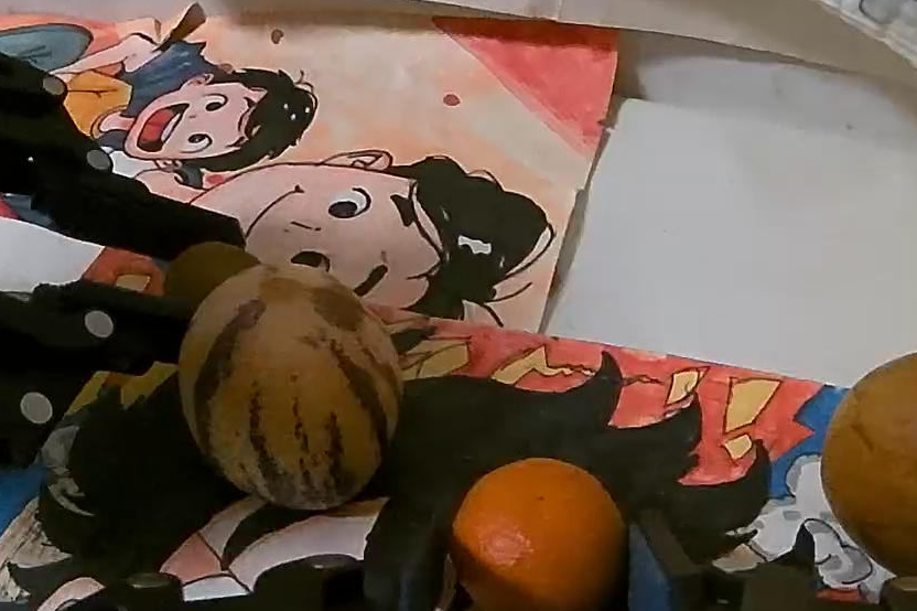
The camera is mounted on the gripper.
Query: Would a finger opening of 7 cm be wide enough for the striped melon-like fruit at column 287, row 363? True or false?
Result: true
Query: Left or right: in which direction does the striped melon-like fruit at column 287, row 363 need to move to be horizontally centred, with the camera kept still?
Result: right
